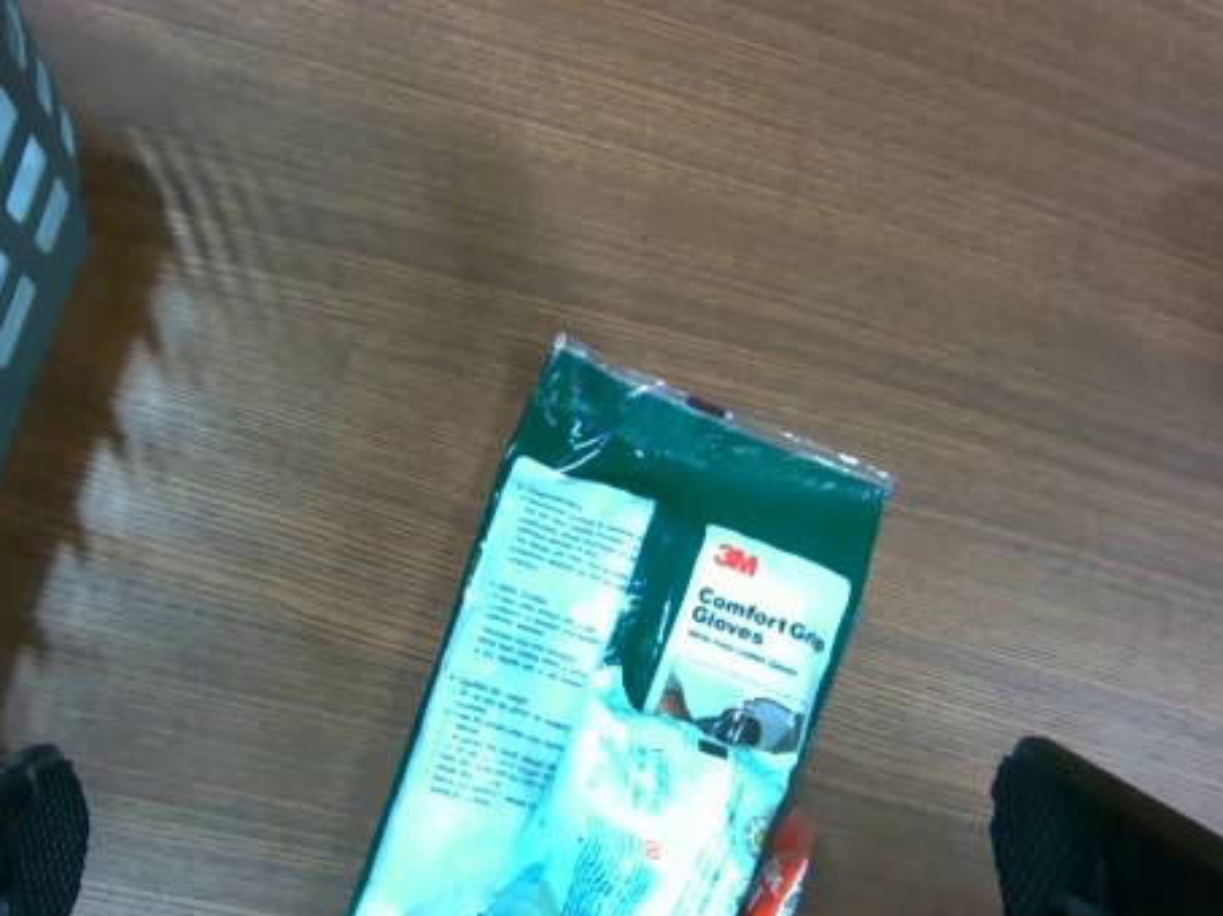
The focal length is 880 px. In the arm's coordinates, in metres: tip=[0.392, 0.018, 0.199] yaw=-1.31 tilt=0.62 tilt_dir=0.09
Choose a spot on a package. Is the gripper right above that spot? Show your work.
Package: pixel (666, 567)
Where the gripper would land: (463, 673)
Error right in the picture ≈ 0.068 m
Error up in the picture ≈ 0.036 m
Picture right, in the arm's axes = (cos(yaw), sin(yaw)) = (cos(-1.31), sin(-1.31)) = (0.258, -0.966)
Picture up, in the arm's axes = (-sin(yaw), cos(yaw)) = (0.966, 0.258)
Move = error right * picture right + error up * picture up = 0.068 * (0.258, -0.966) + 0.036 * (0.966, 0.258) = (0.052, -0.056) m
Goal = tip + move = (0.392, 0.018) + (0.052, -0.056) = (0.444, -0.038) m
Length of the move = sqrt(0.052^2 + (-0.056)^2) = 0.076 m
Lined up (within 0.02 m)? 0.076 >= 0.02, so no
